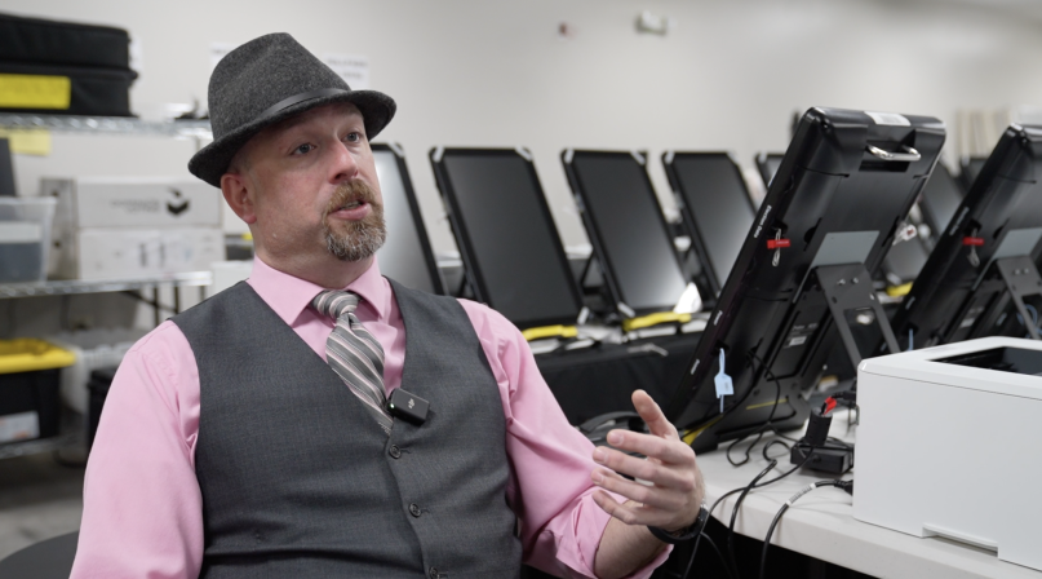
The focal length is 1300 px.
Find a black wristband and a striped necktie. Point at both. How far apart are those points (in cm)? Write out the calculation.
Black wristband: pixel (684, 531), depth ≈ 153.4 cm
Striped necktie: pixel (355, 353), depth ≈ 163.9 cm
Difference across the image ≈ 45.3 cm
Depth difference = 163.9 - 153.4 = 10.5 cm
Distance = √(difference across the image² + depth difference²) = √(45.3² + 10.5²) = 46.5 cm
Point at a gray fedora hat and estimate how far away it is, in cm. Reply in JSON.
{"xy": [274, 97], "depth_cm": 165.1}
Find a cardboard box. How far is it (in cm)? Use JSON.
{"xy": [138, 252], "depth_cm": 353.2}
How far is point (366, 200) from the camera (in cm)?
171.7
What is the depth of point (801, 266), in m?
1.864
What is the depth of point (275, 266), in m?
1.725
